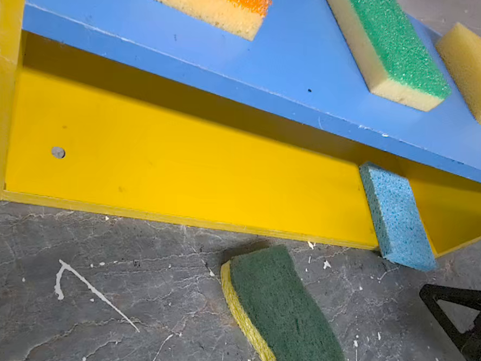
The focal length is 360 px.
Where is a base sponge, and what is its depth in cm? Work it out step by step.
Pixel: (398, 217)
Edges: (377, 165), (412, 268)
Size in pixels = √((412 - 377)² + (268 - 165)²) = 109 px
True size ≈ 12.3 cm
Distance = focal length × true size / size in pixels = 360 × 12.3 / 109 = 40.6 cm
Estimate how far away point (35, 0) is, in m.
0.141
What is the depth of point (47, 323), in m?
0.225
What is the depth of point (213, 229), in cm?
31.9
